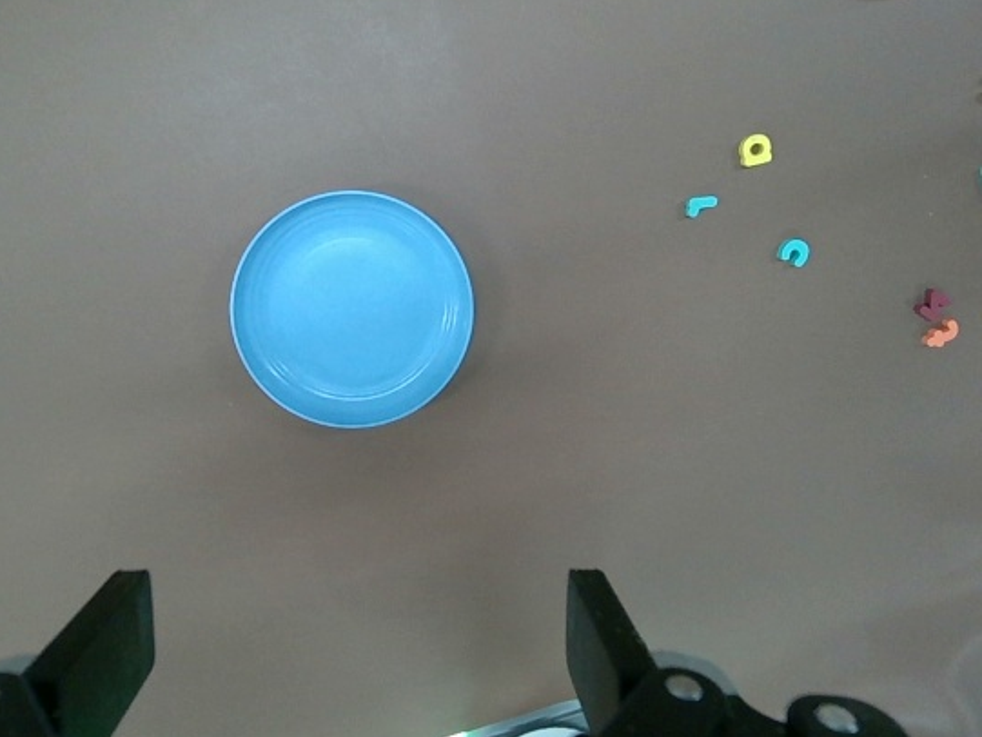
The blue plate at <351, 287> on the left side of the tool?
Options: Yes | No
Yes
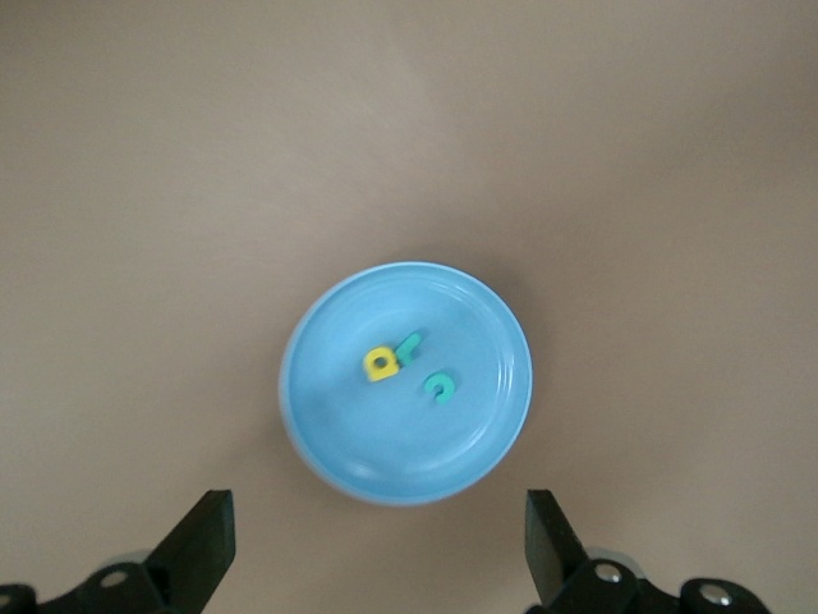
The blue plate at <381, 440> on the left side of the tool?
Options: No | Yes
Yes
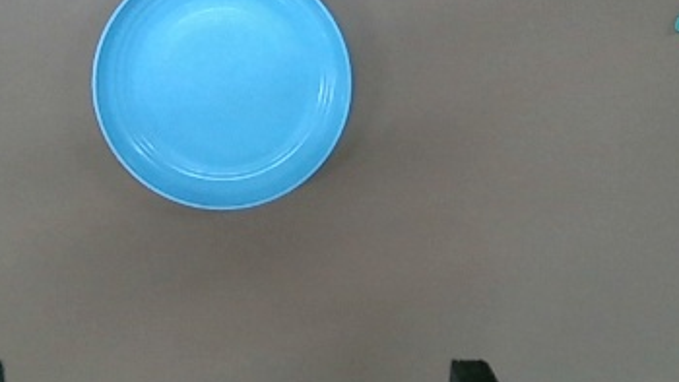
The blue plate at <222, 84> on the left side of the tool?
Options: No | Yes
Yes
